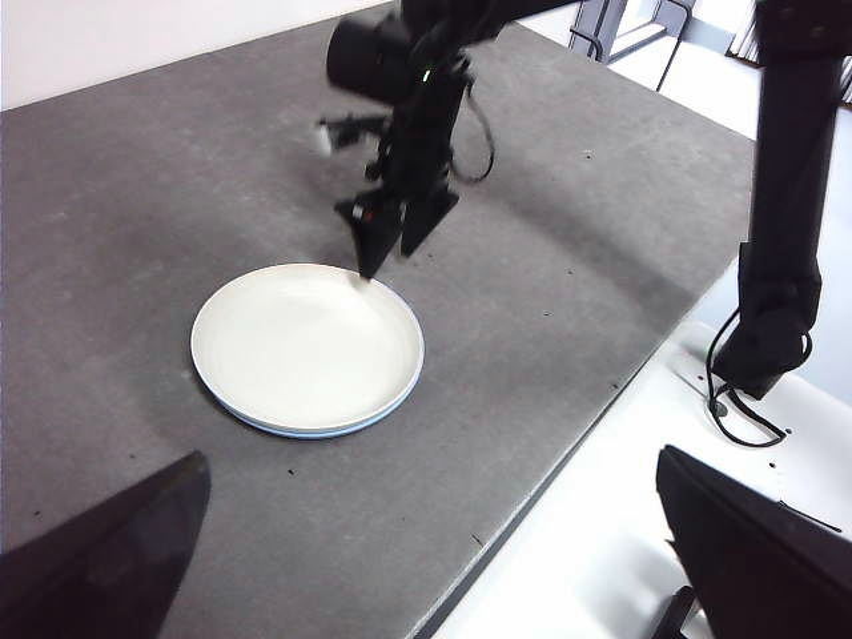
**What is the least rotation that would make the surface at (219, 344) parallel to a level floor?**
24 degrees

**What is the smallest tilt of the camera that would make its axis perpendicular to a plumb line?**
48 degrees

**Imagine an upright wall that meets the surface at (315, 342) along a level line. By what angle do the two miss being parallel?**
85 degrees

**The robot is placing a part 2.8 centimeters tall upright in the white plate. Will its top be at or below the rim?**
no

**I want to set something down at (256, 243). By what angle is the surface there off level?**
0 degrees

